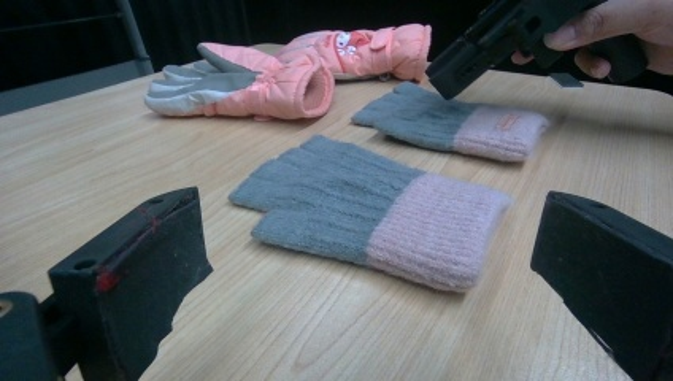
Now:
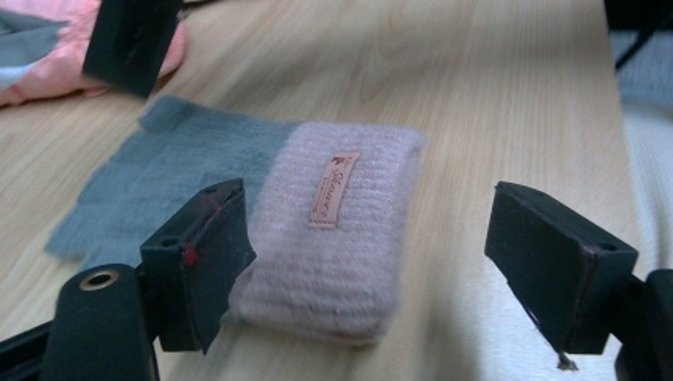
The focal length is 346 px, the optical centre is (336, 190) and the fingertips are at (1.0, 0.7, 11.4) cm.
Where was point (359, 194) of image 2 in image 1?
[463, 218]
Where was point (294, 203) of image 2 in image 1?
[416, 215]
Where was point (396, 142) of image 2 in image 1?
[490, 197]
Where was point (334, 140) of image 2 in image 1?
[445, 186]
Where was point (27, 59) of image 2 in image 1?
[230, 88]
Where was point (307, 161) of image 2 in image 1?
[426, 194]
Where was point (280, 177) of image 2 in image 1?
[406, 198]
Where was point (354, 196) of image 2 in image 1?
[459, 218]
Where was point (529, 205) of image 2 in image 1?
[594, 219]
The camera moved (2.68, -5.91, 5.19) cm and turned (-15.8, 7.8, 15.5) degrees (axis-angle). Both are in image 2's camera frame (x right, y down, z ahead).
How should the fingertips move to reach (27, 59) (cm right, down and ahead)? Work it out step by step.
In image 1: (230, 88)
Lens distortion: small
With the camera's turn undone = (230, 88) rotated by (15.8, -7.8, -15.5) degrees = (116, 10)
Parallax in x = 116 - 27 = 89 px
Pixels from centre = 116 - 336 = -220 px
Depth = (focal length * move right - pixels from centre * move ahead) / parallax = (346 * 2.68 - (-220) * 5.19) / 89 = (927.28 - (-1141.8)) / 89 = 2069.08 / 89 = 23.2 cm
Right of the camera ~ -20.9 cm
Down from the camera ~ -8.9 cm
Offset = (right, down, depth) - fingertips = (-20.9, -8.9, 23.2) - (1.0, 0.7, 11.4) = (-21.9, -9.6, 11.8) cm
If I closed now, would that point be between the fingertips? no
